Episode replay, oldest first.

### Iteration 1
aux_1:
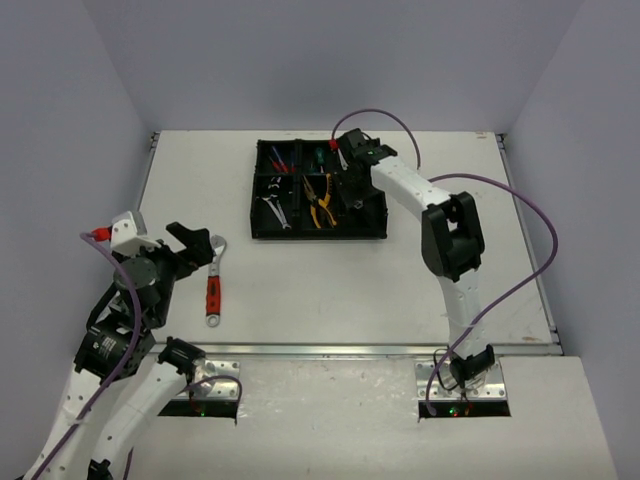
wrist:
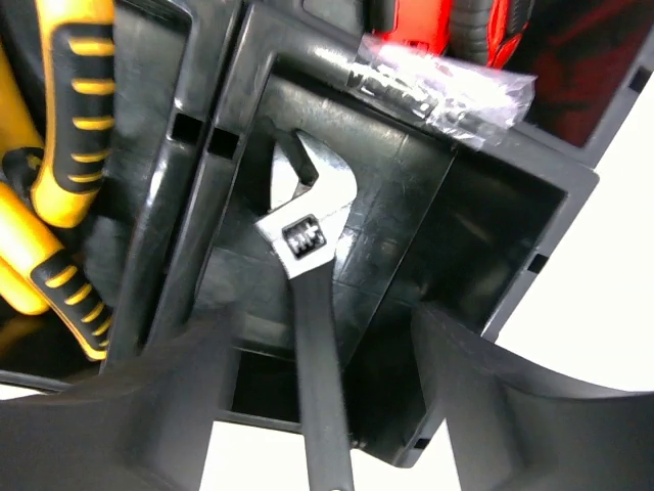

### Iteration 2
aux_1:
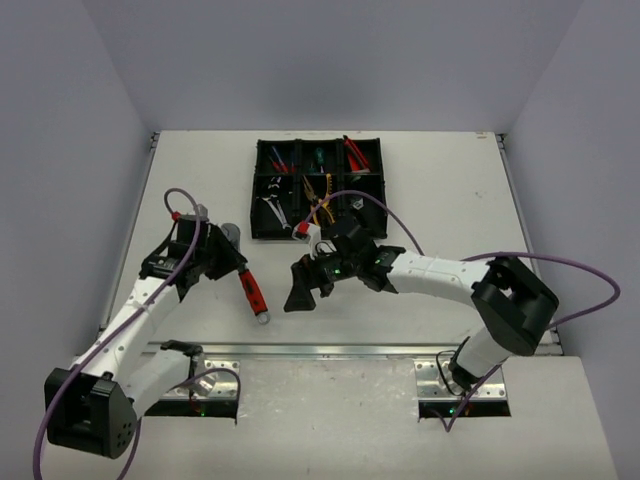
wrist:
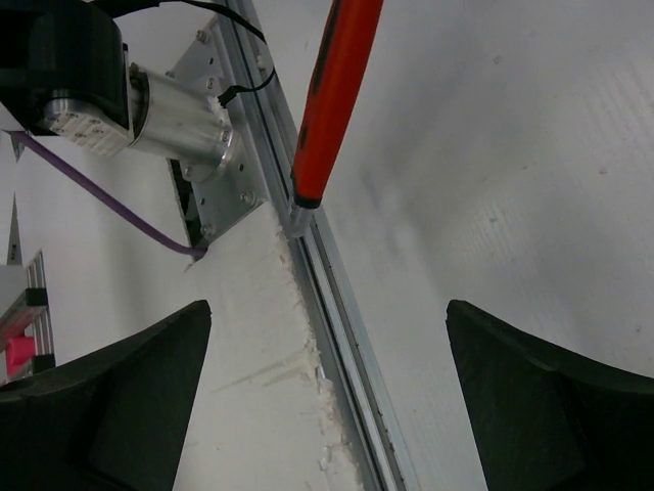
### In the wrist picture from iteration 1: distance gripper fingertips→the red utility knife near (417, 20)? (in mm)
approx 117 millimetres

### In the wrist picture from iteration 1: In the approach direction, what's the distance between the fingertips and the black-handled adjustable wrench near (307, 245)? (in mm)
About 30 millimetres along the axis.

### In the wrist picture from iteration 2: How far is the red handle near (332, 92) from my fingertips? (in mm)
Looks like 89 millimetres.

